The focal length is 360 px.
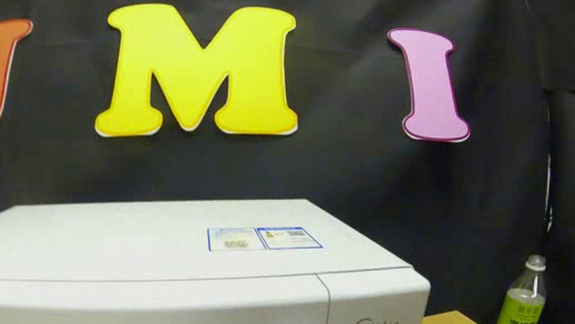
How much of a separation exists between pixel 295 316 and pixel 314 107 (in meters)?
0.546

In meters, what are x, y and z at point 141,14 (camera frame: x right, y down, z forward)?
(-0.263, -0.333, 0.583)

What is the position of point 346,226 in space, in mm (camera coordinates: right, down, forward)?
(57, 69, 331)

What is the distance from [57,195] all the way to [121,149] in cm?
14.4

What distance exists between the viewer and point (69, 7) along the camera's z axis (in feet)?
1.720

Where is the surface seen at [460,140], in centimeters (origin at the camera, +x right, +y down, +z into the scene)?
(39.0, -7.4, 74.4)

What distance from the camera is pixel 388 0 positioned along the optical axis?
73.4 cm

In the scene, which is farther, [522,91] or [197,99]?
[522,91]

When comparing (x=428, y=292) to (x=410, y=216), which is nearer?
(x=428, y=292)

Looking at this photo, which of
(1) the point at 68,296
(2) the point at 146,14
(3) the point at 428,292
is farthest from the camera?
(2) the point at 146,14

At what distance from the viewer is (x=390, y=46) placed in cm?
72.8

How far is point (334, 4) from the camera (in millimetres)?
704

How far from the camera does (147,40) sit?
0.588m

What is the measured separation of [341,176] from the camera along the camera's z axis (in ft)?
2.236

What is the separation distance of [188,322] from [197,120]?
49.7cm

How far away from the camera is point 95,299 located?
0.155 metres

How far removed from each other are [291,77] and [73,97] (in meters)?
0.399

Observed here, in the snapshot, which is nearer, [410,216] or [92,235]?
[92,235]

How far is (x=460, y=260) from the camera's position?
729mm

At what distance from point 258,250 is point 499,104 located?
0.790m

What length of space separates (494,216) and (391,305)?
27.42 inches

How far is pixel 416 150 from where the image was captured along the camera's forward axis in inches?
28.45

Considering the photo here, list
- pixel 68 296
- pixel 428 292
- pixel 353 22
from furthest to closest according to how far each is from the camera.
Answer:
pixel 353 22 → pixel 428 292 → pixel 68 296
